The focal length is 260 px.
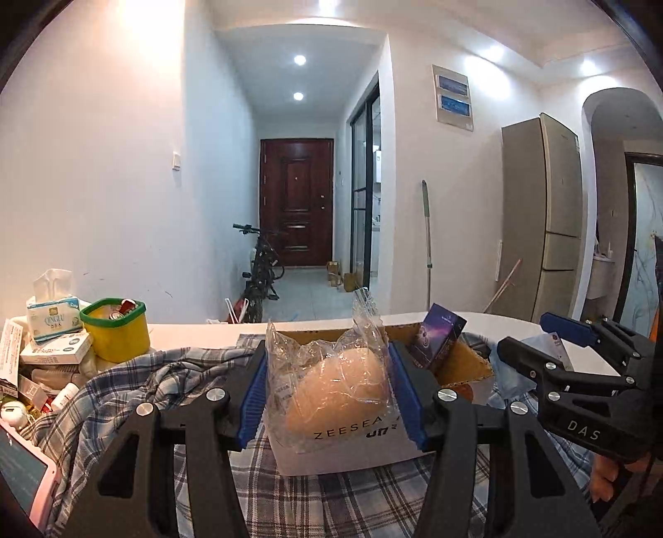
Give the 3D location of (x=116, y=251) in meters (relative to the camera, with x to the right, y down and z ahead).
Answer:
(-0.759, -0.099, 0.657)

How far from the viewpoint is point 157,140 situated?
830 millimetres

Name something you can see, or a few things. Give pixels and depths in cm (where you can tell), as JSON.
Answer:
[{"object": "tissue box", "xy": [52, 317]}, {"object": "peach makeup sponge", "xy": [338, 391], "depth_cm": 10.3}, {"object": "cardboard box", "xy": [468, 368], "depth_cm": 23.7}, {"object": "plaid cloth", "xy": [137, 381], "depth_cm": 25.9}, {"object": "pink-cased tablet", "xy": [21, 476]}]

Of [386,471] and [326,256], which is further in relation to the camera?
[326,256]

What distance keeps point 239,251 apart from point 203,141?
1.410 metres

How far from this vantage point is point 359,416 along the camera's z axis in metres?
0.100

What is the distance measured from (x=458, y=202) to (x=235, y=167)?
6.909 ft

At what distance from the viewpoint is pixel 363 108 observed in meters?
2.325

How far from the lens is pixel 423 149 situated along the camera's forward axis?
143.4 centimetres

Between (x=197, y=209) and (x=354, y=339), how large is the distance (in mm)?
1649

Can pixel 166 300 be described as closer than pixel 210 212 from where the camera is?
Yes

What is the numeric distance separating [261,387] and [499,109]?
7.840ft

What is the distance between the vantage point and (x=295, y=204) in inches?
158.07

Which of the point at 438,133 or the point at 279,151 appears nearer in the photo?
the point at 438,133

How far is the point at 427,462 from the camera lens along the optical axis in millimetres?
198

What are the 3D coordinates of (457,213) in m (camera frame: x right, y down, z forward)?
(0.873, -0.456, 1.570)

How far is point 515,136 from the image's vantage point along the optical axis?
1.300 meters

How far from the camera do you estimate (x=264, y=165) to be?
377.2cm
